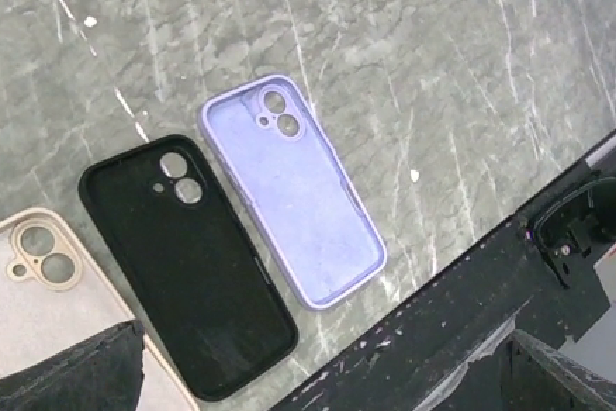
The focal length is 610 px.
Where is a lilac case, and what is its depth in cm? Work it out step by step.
Location: (279, 159)
Edges: (238, 88), (354, 289)
Size in pixels = √((354 − 238)² + (289 − 88)²) = 232 px
Actual size ≈ 15.4 cm
Depth = focal length × actual size ÷ size in pixels = 610 × 15.4 ÷ 232 = 40.5 cm
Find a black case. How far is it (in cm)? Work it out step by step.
Location: (179, 244)
Edges: (128, 152), (254, 376)
Size in pixels = √((254 − 128)² + (376 − 152)²) = 257 px
Actual size ≈ 15.2 cm
Depth = focal length × actual size ÷ size in pixels = 610 × 15.2 ÷ 257 = 36.1 cm
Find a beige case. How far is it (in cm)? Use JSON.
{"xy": [17, 307], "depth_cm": 31.2}
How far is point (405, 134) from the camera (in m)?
0.47
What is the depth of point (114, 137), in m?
0.35
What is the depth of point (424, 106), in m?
0.49
